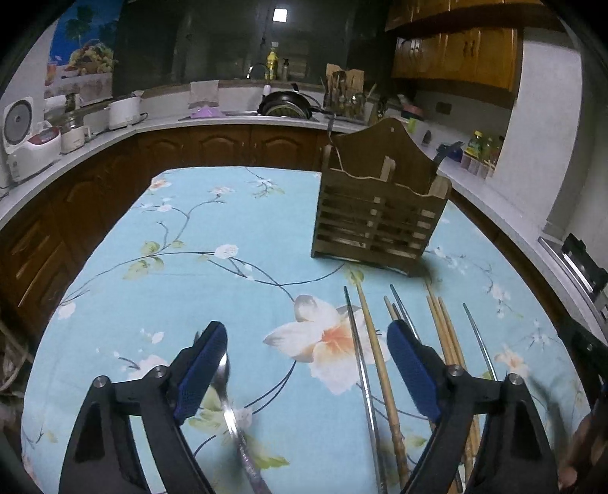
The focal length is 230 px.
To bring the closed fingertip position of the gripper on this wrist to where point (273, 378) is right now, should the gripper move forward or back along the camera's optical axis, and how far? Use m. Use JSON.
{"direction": "forward", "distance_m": 0.063}

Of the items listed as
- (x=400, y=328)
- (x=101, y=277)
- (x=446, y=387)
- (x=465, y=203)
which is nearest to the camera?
(x=446, y=387)

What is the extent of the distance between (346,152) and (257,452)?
1.062 ft

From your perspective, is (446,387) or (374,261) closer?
(446,387)

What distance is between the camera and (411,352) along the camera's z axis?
8.5cm

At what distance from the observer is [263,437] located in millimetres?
149

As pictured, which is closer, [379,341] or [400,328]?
[400,328]

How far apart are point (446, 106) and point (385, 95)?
53.1 cm

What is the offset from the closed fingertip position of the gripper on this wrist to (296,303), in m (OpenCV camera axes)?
(-0.007, 0.013, 0.134)

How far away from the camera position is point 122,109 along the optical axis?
1.005 metres

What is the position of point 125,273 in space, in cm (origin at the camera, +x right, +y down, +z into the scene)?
(-23.8, 1.8, 25.9)

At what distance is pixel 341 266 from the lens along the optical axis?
324 millimetres

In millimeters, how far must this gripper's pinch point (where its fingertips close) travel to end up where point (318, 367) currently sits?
102

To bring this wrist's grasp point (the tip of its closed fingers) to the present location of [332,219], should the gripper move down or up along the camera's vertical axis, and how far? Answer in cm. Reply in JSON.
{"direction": "up", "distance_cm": 8.4}

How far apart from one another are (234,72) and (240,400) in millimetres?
1965

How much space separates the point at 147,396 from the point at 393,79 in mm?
2219

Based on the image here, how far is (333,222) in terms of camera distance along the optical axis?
291mm

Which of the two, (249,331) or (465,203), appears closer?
(249,331)

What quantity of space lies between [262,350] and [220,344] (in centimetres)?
12.1

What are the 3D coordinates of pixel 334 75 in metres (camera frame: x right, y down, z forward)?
(0.213, -1.287, 1.303)

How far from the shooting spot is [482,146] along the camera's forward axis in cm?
100.6

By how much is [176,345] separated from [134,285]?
0.113 metres

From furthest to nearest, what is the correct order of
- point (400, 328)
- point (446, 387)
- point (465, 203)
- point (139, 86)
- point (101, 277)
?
point (139, 86), point (465, 203), point (101, 277), point (400, 328), point (446, 387)

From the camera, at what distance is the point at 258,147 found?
3.701ft

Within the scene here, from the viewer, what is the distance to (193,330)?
0.713 ft

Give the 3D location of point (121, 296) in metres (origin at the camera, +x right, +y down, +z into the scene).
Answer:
(-0.224, 0.045, 0.232)

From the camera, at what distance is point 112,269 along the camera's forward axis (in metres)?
0.260
